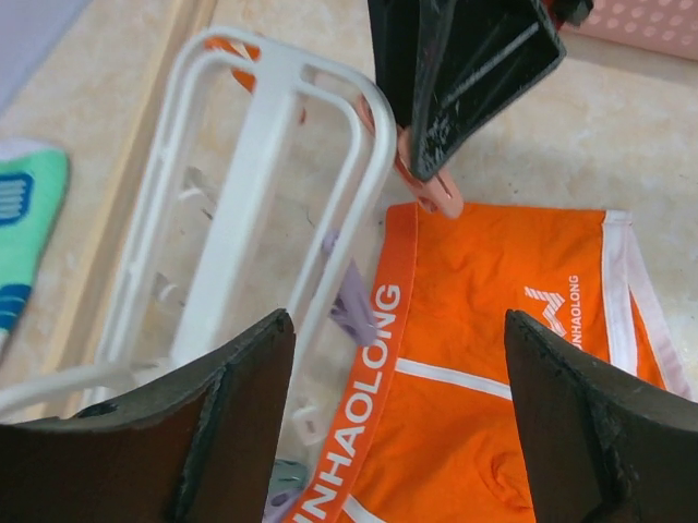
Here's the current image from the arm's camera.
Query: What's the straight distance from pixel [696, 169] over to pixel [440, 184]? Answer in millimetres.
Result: I'd say 255 mm.
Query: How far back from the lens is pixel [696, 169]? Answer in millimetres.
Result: 337 mm or so.
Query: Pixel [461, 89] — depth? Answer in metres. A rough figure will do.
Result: The camera is 0.19 m from pixel [461, 89].
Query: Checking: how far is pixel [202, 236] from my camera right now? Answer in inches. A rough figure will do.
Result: I'd say 16 in.
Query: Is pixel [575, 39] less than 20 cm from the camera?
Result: nope
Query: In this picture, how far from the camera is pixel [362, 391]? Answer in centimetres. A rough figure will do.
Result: It's about 33 cm away.
